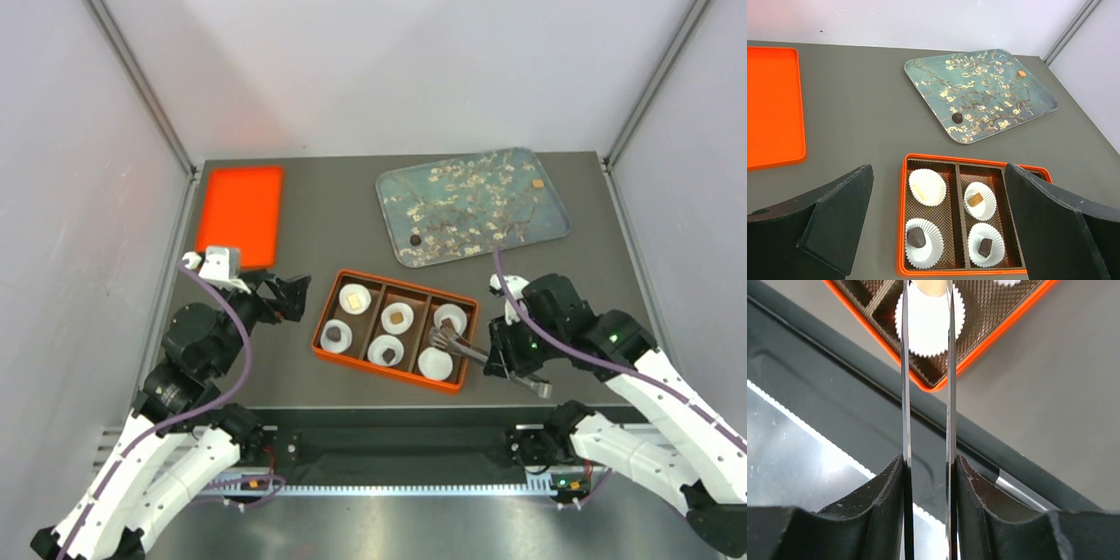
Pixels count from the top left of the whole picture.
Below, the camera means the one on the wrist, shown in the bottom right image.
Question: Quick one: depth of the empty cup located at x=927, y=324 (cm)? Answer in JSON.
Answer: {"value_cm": 24.9}

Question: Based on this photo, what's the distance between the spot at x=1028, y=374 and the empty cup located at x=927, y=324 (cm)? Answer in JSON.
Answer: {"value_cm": 11.6}

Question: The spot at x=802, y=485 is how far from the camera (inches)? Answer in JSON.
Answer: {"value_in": 17.4}

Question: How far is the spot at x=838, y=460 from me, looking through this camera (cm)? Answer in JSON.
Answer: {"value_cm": 39.2}

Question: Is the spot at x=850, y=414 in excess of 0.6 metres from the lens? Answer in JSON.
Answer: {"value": false}

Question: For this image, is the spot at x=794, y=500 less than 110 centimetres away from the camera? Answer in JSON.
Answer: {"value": true}

